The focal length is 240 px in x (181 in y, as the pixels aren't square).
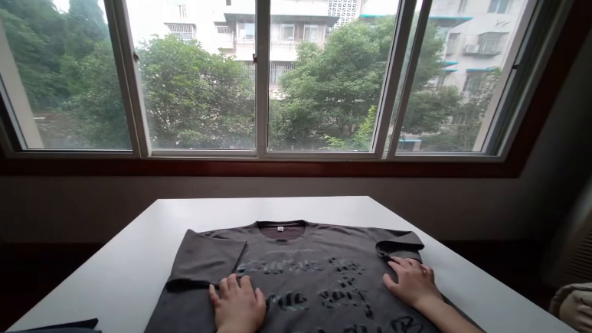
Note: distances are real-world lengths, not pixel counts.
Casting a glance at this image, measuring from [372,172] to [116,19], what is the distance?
1.781 m

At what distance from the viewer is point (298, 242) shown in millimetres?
640

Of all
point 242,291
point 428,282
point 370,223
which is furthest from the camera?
point 370,223

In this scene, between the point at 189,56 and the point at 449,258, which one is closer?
the point at 449,258

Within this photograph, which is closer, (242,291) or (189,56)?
(242,291)

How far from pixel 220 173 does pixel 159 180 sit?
0.384 m

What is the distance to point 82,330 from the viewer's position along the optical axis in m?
0.283

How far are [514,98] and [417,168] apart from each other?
0.738m

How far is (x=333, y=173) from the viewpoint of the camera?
1698mm

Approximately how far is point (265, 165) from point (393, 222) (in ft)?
2.830

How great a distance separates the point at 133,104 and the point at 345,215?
131.6 centimetres

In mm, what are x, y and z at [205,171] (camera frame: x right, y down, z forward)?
(-551, 45, 1391)

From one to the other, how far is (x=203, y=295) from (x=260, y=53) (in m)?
1.346

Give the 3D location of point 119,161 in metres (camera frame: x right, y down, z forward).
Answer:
(-1.061, -0.038, 1.326)

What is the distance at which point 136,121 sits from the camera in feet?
4.244

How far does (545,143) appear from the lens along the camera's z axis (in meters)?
1.713

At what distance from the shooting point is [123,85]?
1187 millimetres

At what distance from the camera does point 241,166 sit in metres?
1.425

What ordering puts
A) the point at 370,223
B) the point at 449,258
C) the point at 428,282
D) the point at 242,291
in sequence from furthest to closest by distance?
the point at 370,223 → the point at 449,258 → the point at 428,282 → the point at 242,291

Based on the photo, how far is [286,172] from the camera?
1554 mm

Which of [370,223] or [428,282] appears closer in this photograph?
[428,282]

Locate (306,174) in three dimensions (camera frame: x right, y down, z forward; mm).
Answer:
(63, 70, 1614)

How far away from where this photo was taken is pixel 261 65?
4.079ft
